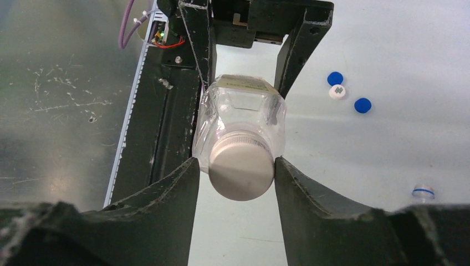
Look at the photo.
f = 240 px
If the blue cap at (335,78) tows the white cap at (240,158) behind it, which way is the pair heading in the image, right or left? right
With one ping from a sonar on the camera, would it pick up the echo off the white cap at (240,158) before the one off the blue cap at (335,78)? yes
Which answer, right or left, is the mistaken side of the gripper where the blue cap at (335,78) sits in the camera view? left
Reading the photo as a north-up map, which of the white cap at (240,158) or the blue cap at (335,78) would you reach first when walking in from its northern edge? the blue cap
